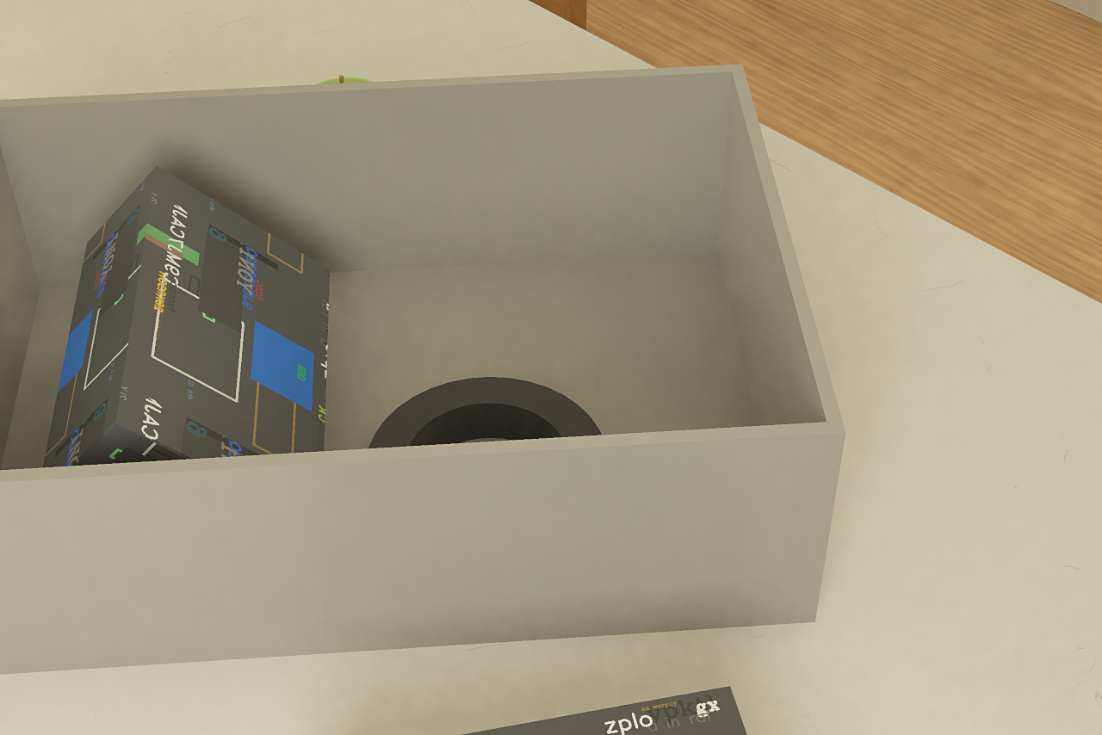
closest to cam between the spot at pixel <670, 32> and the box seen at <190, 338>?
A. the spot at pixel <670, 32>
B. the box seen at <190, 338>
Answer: B. the box seen at <190, 338>
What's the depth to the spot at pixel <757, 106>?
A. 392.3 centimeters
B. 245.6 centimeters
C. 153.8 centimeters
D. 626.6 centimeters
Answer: B. 245.6 centimeters
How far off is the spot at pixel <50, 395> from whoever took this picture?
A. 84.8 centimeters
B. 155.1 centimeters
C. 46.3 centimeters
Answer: A. 84.8 centimeters
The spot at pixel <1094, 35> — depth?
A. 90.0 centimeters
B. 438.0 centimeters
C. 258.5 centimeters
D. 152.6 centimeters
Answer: C. 258.5 centimeters
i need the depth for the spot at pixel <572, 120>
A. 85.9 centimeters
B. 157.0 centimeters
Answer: A. 85.9 centimeters
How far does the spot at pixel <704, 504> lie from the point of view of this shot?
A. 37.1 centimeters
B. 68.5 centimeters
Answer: B. 68.5 centimeters
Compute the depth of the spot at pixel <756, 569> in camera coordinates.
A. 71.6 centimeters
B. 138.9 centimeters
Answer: A. 71.6 centimeters
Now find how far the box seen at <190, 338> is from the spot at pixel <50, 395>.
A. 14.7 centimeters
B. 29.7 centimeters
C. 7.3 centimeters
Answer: A. 14.7 centimeters
